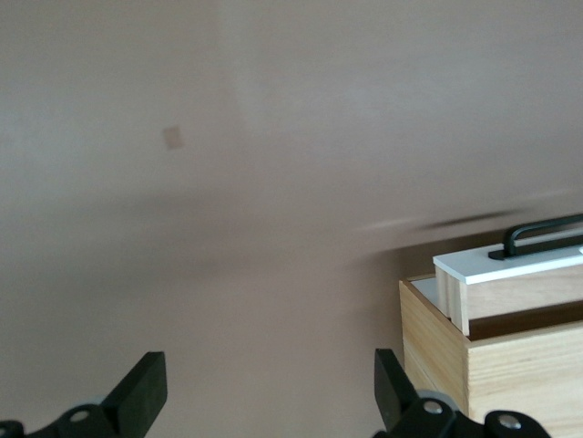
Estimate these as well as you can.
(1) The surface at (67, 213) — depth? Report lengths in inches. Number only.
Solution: 20.1
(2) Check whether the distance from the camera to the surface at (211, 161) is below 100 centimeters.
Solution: yep
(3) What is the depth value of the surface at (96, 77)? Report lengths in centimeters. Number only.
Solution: 47.4
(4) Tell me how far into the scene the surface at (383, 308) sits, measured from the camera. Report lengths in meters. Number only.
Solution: 0.590
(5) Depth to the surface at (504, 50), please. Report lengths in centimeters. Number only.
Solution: 51.4
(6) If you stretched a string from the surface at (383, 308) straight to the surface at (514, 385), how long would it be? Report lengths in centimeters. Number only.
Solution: 22.2
